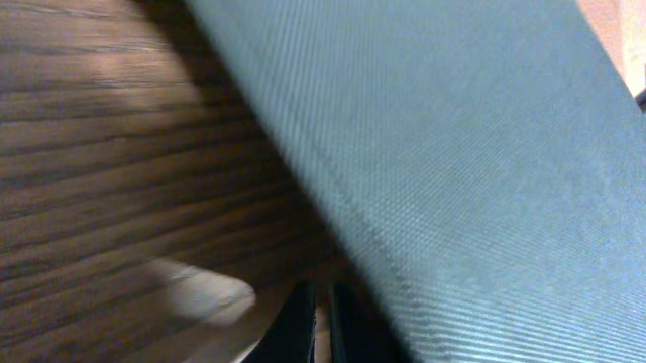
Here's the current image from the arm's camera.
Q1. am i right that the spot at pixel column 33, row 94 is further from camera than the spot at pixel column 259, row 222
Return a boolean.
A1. False

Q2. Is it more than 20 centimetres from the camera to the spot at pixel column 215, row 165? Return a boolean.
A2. False

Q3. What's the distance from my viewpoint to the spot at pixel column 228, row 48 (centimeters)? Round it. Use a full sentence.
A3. The spot at pixel column 228, row 48 appears at a camera distance of 9 centimetres.

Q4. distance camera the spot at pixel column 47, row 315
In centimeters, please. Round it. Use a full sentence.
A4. The camera is separated from the spot at pixel column 47, row 315 by 7 centimetres.

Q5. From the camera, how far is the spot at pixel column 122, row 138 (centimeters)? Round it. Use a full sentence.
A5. The spot at pixel column 122, row 138 has a depth from the camera of 8 centimetres.

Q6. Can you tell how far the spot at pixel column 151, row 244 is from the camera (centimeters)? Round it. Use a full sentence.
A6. The camera sees the spot at pixel column 151, row 244 at a depth of 8 centimetres.

